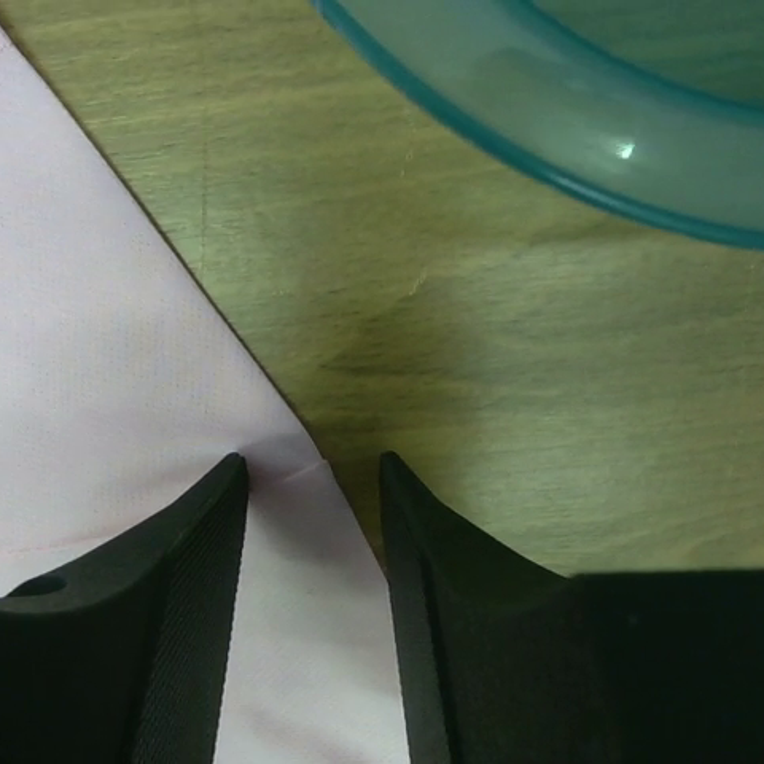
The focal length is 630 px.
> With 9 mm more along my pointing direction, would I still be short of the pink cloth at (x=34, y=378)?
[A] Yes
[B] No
[A] Yes
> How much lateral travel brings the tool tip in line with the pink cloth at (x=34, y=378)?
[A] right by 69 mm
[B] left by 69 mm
[B] left by 69 mm
